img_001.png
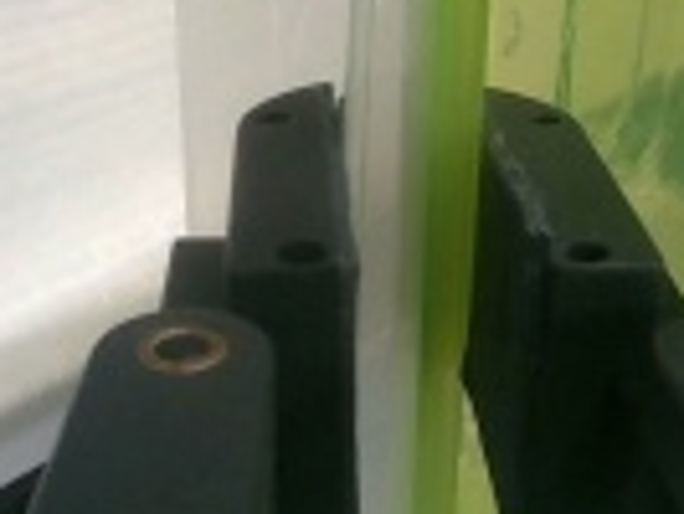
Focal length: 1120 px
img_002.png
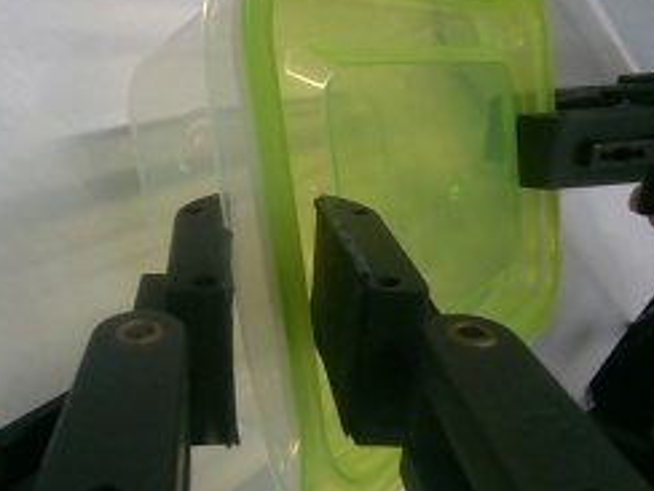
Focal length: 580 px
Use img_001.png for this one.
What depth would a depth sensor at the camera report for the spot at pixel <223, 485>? It's 6.4 cm away.
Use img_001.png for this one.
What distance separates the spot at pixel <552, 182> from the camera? It's roughly 9.4 cm from the lens.
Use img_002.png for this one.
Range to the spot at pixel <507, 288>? Estimated at 22.2 cm.
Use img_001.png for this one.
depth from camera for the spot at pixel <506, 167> About 9.6 cm.
